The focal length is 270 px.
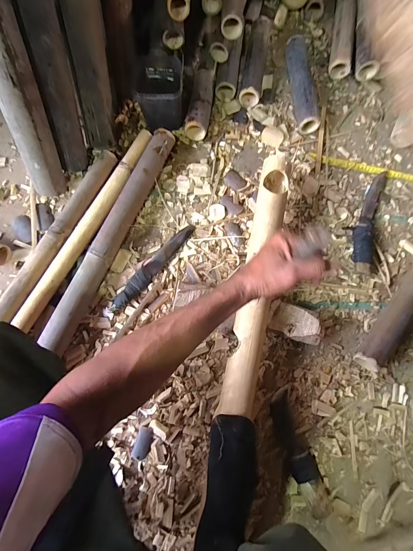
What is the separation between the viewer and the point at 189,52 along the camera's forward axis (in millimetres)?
772

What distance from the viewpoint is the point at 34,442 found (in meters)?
0.22

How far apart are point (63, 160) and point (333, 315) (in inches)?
28.88

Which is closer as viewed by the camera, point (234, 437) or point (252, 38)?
point (234, 437)

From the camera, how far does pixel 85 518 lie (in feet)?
1.14

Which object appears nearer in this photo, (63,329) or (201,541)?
(201,541)

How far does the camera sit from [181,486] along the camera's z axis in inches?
21.78

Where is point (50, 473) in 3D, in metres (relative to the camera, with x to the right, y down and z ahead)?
(-0.118, 0.150, 0.209)

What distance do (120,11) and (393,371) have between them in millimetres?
996

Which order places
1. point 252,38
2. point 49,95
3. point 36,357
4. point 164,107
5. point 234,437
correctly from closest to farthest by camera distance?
point 36,357 < point 234,437 < point 49,95 < point 164,107 < point 252,38

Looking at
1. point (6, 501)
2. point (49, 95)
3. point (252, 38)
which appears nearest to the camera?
point (6, 501)

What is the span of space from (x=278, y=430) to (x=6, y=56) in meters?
0.85

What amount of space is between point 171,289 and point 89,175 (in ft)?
1.09

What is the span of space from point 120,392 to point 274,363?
1.341 ft

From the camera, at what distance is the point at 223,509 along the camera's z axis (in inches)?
16.69

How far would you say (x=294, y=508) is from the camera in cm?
55.2

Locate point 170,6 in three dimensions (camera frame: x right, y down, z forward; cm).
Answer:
(-7.2, -54.5, 55.8)

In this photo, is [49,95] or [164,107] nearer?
[49,95]

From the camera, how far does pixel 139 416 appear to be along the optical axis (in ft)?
1.91

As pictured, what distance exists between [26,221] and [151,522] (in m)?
0.70

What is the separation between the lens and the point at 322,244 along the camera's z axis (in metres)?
0.31

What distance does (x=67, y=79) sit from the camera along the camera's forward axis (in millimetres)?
542

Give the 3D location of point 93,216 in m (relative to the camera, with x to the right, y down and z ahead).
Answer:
(-0.260, -0.136, 0.632)
